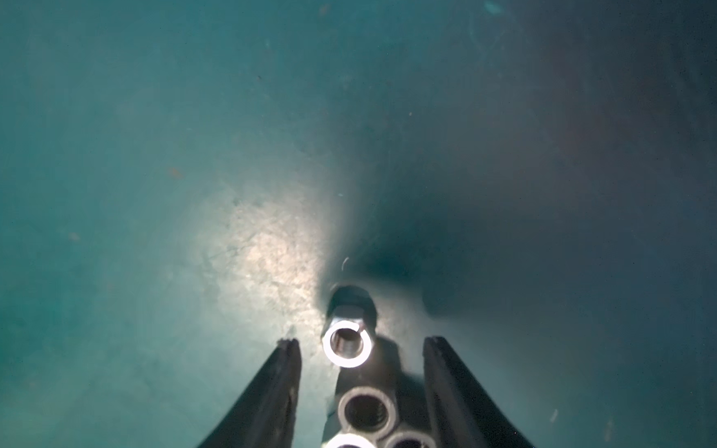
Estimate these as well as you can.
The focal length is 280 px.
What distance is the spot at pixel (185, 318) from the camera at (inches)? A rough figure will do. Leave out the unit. 5
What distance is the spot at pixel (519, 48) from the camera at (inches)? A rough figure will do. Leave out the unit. 3
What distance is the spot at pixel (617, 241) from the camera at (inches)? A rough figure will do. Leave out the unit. 4
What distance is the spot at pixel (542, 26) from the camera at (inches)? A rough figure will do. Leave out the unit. 3
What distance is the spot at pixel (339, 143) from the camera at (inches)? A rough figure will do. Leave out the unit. 4
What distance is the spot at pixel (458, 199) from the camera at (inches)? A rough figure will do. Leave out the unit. 4
